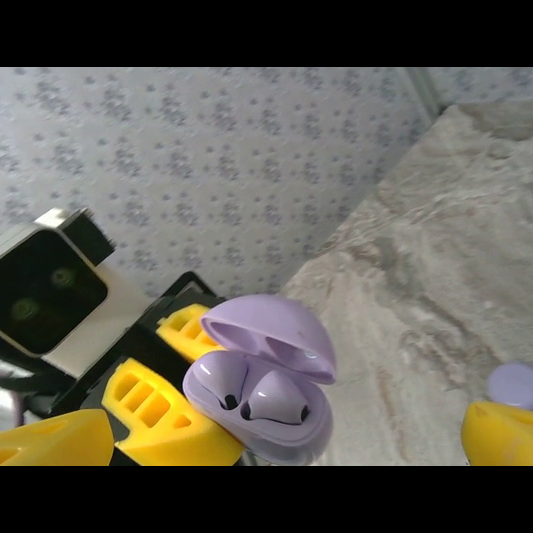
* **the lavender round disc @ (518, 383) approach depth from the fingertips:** 19.8 centimeters
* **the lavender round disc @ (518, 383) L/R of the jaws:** right
